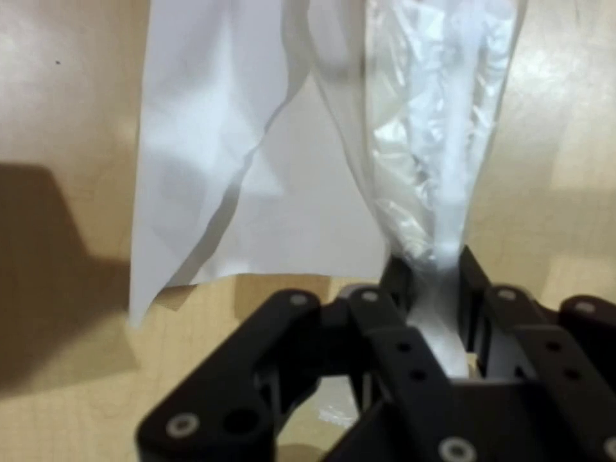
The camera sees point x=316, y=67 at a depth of 8.5in.
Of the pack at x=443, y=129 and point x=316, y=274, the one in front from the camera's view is the pack at x=443, y=129.
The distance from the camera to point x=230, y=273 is 10.1in.
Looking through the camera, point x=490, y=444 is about 2.9in away.
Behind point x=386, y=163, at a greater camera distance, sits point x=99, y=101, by 3.1in.
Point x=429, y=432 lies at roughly 2.8in from the camera.
